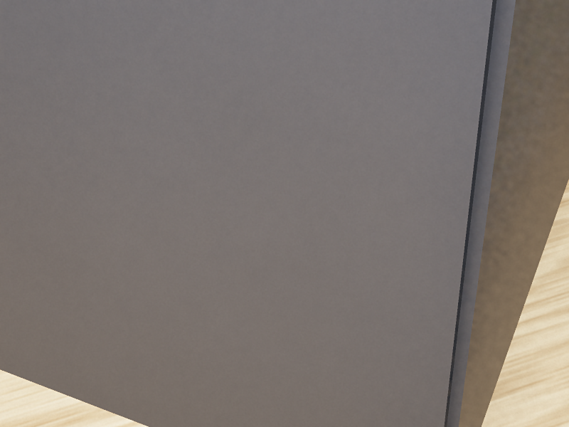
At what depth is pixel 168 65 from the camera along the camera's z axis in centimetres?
22.2

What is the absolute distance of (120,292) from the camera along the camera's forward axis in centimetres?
30.2

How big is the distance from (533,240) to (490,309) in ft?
0.278

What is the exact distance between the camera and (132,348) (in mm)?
324

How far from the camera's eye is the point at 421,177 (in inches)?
8.33

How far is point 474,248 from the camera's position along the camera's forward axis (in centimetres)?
22.5

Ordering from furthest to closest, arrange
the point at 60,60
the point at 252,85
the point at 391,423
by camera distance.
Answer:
the point at 391,423 > the point at 60,60 > the point at 252,85

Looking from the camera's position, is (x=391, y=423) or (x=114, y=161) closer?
(x=114, y=161)

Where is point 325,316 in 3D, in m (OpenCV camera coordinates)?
(0.011, 0.028, 0.263)

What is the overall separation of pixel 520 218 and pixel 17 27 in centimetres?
15.4

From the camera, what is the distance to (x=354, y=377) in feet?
0.913

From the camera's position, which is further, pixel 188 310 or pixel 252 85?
pixel 188 310

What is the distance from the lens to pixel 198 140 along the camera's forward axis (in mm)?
235

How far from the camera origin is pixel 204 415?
13.21 inches

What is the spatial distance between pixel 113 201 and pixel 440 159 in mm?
104

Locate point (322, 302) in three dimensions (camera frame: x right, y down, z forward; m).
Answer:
(0.010, 0.024, 0.260)

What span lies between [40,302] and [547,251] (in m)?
0.215

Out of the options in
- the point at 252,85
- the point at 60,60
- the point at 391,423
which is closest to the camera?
the point at 252,85

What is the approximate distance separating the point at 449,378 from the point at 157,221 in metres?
0.091

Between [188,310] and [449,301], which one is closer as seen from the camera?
[449,301]

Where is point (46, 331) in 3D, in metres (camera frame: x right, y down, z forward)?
(-0.086, 0.043, 0.343)

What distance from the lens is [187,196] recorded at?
25.3 centimetres

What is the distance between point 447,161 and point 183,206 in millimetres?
81
